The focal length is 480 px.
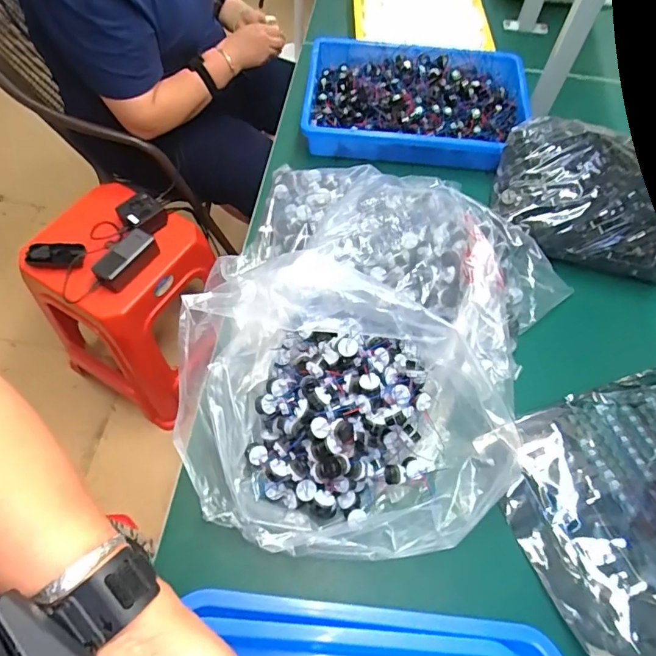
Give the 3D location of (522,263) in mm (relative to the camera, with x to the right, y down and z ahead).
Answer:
(267, -89, 666)

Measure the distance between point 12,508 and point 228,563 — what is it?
0.315m

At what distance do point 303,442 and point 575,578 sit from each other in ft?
1.030

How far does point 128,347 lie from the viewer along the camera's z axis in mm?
1042

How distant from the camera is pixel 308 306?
1.577 feet

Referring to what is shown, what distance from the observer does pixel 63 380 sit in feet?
4.625

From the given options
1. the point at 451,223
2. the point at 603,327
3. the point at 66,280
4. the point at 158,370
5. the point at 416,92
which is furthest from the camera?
the point at 158,370

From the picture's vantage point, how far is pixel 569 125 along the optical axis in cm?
71.4

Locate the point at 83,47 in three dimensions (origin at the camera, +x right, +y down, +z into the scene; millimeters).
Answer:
(-446, -512, 883)

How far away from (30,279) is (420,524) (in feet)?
3.156

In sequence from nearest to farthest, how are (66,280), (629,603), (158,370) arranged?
(629,603)
(66,280)
(158,370)

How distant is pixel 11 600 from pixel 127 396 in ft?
3.472

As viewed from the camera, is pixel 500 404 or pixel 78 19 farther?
pixel 78 19

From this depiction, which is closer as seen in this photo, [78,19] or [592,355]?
[592,355]

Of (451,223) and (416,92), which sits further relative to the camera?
(416,92)

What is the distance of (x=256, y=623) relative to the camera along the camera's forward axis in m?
0.455

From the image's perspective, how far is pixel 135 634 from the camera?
28.5 centimetres

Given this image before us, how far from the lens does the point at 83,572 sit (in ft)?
0.913

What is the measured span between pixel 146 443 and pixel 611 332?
1138 millimetres

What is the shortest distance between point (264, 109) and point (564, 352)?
105.2 cm

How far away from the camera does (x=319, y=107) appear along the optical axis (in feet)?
2.829

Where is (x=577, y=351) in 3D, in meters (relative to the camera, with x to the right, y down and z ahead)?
(0.392, 0.037, 0.762)

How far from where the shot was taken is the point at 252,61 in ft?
3.424
